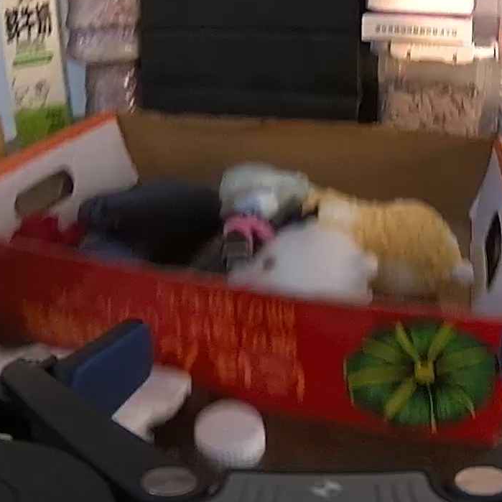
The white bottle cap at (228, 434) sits 20 centimetres from the camera.
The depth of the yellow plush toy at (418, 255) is 28 centimetres.
